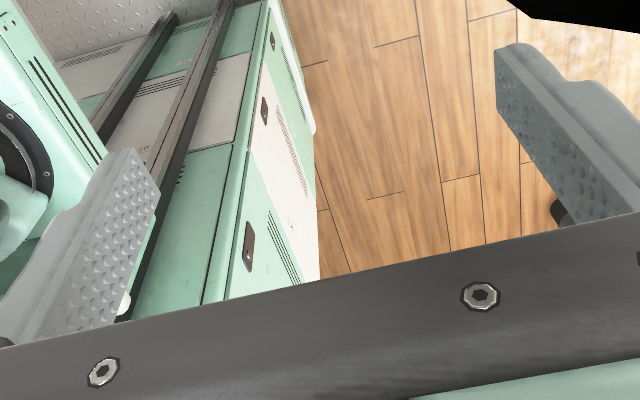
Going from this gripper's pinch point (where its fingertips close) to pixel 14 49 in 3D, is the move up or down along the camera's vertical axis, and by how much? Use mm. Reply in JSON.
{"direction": "up", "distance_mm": 81}

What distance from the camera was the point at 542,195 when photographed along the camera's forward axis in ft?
5.557

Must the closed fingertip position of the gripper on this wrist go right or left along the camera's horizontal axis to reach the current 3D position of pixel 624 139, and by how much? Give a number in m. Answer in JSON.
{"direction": "right", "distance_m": 0.060}

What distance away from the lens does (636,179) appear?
8.4 centimetres

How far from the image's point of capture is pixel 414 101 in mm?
1456

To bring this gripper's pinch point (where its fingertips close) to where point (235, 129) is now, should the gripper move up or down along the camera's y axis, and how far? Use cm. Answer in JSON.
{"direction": "up", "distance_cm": 6.9}

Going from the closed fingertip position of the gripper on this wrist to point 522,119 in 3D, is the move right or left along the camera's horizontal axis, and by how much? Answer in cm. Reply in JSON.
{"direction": "right", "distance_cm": 5.5}

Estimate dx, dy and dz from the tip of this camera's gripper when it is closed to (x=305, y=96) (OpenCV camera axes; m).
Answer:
(-0.035, -0.246, 1.111)

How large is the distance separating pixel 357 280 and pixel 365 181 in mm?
1572

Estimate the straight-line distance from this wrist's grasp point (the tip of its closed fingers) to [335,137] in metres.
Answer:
1.383

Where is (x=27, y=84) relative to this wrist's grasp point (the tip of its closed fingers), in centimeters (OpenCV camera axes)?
(-20.3, -5.9, 19.1)

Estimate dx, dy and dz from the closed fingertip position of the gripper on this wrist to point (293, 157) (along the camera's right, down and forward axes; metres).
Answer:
(-0.047, -0.056, 0.754)

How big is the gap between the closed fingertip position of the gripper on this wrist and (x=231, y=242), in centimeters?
33.5

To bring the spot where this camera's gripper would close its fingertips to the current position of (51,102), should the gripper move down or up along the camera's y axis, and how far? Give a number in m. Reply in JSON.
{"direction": "up", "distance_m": 0.050}

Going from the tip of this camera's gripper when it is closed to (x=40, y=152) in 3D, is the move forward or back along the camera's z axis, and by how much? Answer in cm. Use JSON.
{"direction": "forward", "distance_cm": 21.6}

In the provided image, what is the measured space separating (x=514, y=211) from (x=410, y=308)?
180.7cm

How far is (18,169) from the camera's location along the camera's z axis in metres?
0.377

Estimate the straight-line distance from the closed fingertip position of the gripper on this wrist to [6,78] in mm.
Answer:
286

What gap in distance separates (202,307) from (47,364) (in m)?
0.023

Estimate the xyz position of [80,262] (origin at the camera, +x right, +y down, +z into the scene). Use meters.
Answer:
(-0.056, 0.015, 0.114)
